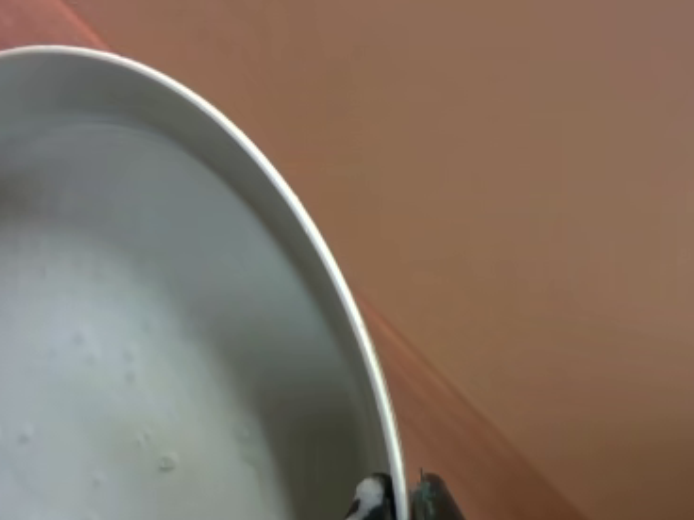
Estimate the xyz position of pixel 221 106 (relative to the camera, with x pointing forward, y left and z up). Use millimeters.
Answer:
(558, 109, 136)

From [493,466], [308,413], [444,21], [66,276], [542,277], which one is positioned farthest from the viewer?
[493,466]

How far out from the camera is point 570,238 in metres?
0.541

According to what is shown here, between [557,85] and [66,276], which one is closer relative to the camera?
[66,276]

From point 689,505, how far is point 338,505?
2.491 feet

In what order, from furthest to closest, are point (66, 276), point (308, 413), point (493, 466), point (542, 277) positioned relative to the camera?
point (493, 466), point (542, 277), point (66, 276), point (308, 413)

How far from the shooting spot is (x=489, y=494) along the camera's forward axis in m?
0.650

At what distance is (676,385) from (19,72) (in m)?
0.646

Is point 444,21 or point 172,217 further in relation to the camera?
point 444,21

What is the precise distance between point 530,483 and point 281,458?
2.295 feet

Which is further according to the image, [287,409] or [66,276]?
[66,276]

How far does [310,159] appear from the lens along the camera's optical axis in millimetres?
565

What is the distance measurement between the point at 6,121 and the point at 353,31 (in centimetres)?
39.4

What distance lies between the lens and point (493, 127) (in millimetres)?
502

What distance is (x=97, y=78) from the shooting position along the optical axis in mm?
120

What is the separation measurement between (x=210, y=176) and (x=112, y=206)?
2.5 centimetres

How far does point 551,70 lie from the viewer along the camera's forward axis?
18.24 inches

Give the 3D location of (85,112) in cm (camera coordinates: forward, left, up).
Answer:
(12.8, 5.2, 3.0)

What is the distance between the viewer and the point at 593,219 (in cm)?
52.4

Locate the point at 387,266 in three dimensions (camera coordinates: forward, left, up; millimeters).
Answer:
(610, -42, -7)

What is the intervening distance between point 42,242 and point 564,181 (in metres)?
0.455

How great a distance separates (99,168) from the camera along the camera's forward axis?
0.429ft

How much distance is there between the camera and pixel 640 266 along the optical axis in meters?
0.537
